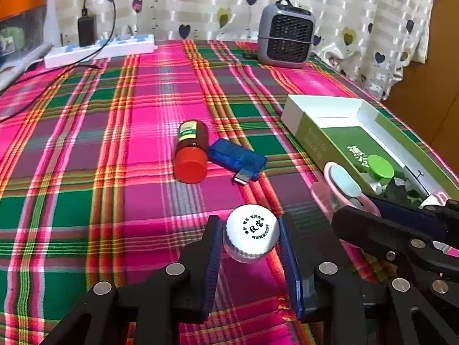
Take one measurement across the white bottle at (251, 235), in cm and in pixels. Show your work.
Physical size ≈ 2.9 cm
Edge pixels: (248, 262), (255, 204)
Size in pixels = √((255 - 248)² + (262 - 204)²) = 58 px
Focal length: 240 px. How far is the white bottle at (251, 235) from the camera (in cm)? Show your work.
Distance from the camera = focal length × physical size / size in pixels = 240 × 2.9 / 58 = 12.0 cm
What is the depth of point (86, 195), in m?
0.173
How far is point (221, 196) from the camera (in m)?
0.202
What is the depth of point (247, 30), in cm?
70.5
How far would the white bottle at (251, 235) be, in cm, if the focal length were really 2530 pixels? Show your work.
Distance from the camera = focal length × physical size / size in pixels = 2530 × 2.9 / 58 = 126.5 cm
